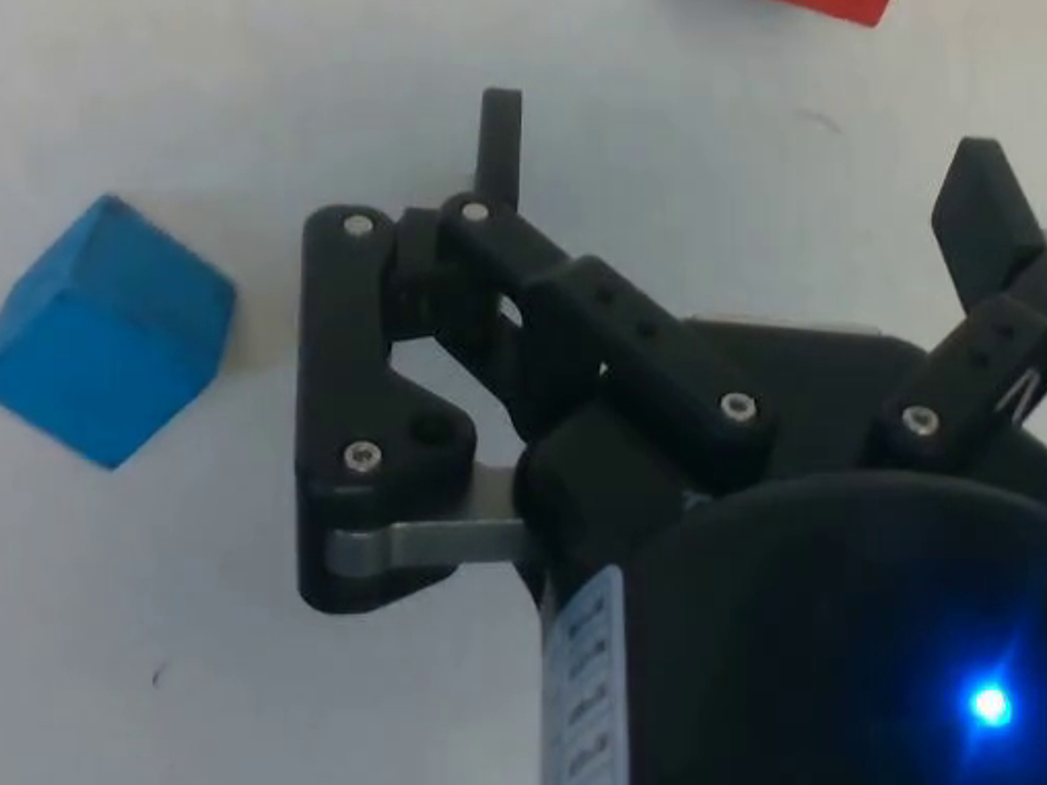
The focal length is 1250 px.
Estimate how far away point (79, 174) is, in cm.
37.8
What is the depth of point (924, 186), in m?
0.41
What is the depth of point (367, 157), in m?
0.38
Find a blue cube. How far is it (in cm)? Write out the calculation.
Pixel: (108, 336)
Endpoints: (43, 429), (177, 243)
Size in pixels = sqrt((177 - 43)**2 + (429 - 243)**2) = 229 px
Actual size ~ 6.7 cm
Depth = focal length * actual size / size in pixels = 1250 * 6.7 / 229 = 36.6 cm
